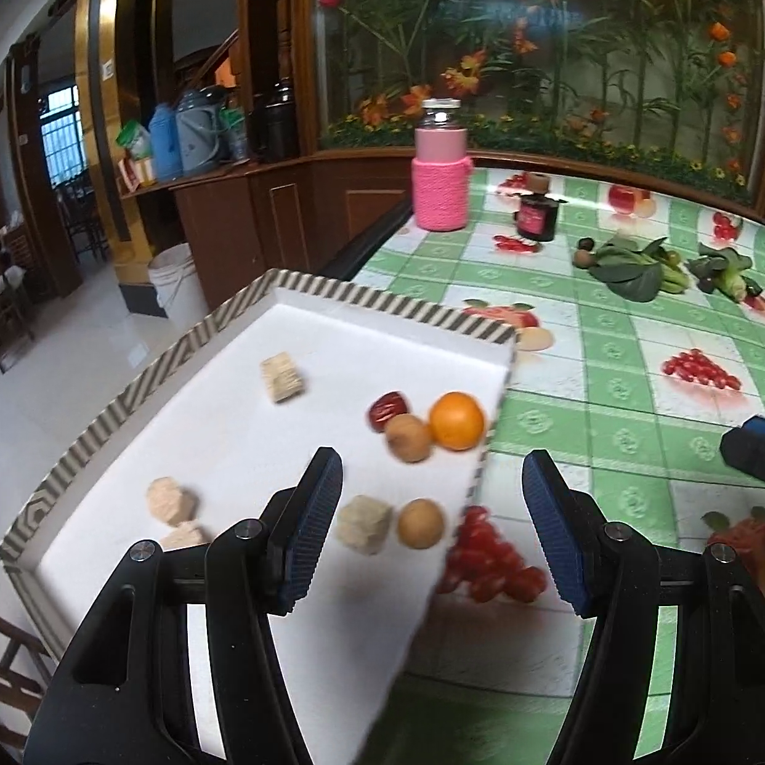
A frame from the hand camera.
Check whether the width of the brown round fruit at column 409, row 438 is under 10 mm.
Nope.

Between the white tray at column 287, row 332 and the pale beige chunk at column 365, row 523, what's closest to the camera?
pale beige chunk

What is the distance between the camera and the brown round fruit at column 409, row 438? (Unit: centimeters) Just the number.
20.9

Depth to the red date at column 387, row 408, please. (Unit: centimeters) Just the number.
23.1

